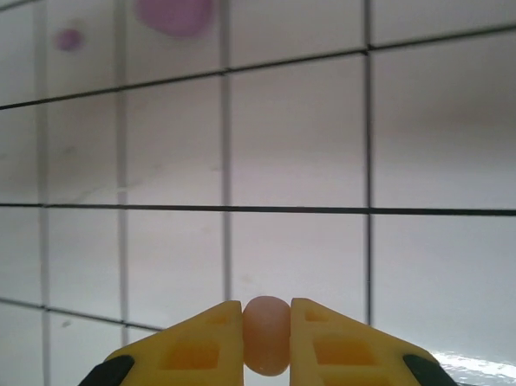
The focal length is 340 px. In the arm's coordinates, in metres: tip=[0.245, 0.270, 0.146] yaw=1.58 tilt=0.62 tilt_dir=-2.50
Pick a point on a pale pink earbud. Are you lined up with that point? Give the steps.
Pale pink earbud: pixel (265, 337)
Spot straight below the gripper: (266, 320)
Error right in the image ≈ 0.004 m
Error up in the image ≈ 0.000 m
Image right, in the arm's axes = (cos(yaw), sin(yaw)) = (cos(1.58), sin(1.58)) = (-0.009, 1.000)
Image up, in the arm's axes = (-sin(yaw), cos(yaw)) = (-1.000, -0.009)
Move = error right × image right + error up × image up = 0.004 × (-0.009, 1.000) + 0.000 × (-1.000, -0.009) = (0.000, 0.004) m
New position = tip + move = (0.245, 0.270) + (0.000, 0.004) = (0.245, 0.274) m
Length of the move = √(0.000² + 0.004²) = 0.004 m
Lined up (within 0.02 m)? 0.004 < 0.02, so yes
